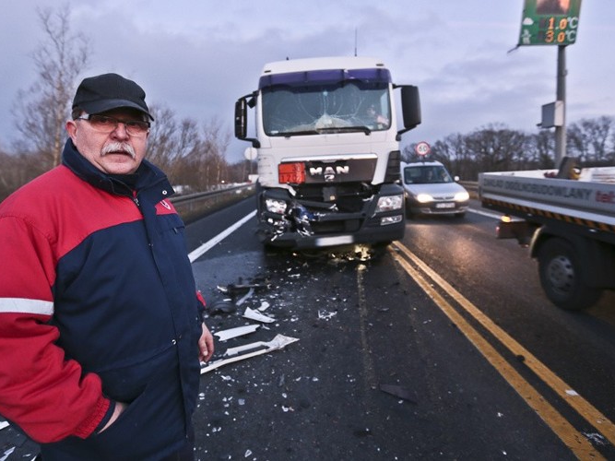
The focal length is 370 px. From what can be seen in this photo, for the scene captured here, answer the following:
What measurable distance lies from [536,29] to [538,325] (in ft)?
35.6

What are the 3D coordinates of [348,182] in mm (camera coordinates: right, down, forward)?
(637, -778, 6021)

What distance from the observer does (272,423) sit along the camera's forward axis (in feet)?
8.21

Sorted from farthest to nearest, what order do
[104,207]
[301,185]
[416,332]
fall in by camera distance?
[301,185] > [416,332] > [104,207]

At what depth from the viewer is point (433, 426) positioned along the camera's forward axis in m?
2.51

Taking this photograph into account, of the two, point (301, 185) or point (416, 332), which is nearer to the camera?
point (416, 332)

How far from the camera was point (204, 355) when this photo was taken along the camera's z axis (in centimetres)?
189

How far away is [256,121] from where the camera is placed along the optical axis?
20.7 ft

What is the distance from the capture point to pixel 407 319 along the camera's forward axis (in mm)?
4203

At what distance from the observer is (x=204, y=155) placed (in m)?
38.9

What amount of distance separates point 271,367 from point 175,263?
2.02 meters

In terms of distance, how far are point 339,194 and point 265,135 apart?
1573 millimetres

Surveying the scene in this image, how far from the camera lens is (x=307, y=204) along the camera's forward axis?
5969 mm

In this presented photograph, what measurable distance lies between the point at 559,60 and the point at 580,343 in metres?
11.4

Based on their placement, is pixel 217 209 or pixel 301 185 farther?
pixel 217 209

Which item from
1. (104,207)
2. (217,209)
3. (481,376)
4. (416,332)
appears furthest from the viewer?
(217,209)

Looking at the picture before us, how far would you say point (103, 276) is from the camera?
1.20 meters

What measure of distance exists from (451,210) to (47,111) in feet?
55.9

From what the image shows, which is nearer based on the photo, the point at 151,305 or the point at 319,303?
the point at 151,305

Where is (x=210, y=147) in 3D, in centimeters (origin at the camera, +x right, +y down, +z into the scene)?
(-1082, -930, 4068)

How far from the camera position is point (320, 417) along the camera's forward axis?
2.58 metres

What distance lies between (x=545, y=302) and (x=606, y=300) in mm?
709

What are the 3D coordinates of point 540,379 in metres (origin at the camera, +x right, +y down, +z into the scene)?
(1.80, 1.16, 3.03)
